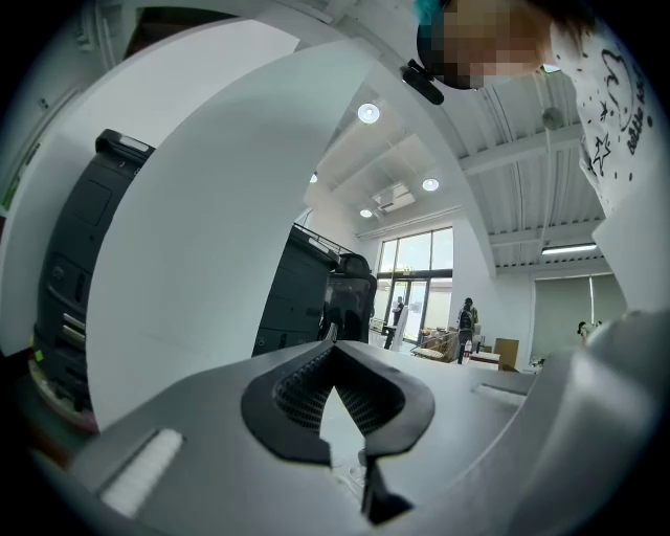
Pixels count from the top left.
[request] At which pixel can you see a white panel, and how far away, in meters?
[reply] 208,208, 0.14 m
